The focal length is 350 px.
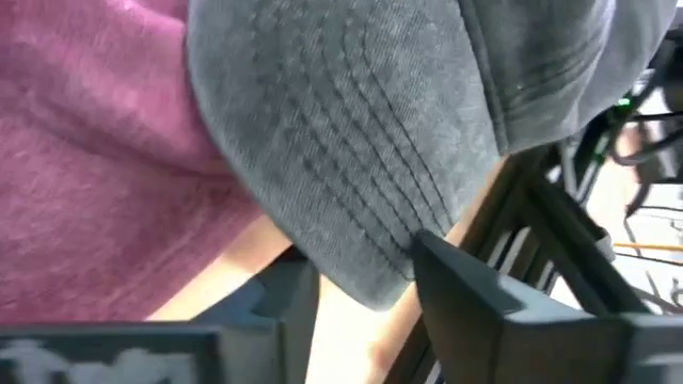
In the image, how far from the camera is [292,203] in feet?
0.281

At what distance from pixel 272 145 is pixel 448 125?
0.053 metres

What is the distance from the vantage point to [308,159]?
8.5cm

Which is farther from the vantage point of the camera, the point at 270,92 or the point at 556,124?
the point at 556,124

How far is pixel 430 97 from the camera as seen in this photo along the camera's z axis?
3.83 inches

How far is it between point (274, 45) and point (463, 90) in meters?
0.058

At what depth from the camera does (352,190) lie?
3.57 inches

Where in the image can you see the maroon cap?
(96, 160)

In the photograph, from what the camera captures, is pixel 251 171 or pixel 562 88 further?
pixel 562 88

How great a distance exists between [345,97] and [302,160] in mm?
19

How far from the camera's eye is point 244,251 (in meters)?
0.137

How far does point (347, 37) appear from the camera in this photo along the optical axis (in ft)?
0.275

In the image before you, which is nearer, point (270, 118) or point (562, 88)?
point (270, 118)

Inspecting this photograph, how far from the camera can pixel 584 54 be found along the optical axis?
0.334 feet

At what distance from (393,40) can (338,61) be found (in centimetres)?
1.7

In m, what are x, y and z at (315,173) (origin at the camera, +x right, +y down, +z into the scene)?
(-0.006, -0.005, 0.086)

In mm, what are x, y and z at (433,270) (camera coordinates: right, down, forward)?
(24, 19, 87)

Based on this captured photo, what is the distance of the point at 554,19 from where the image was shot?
9.7cm
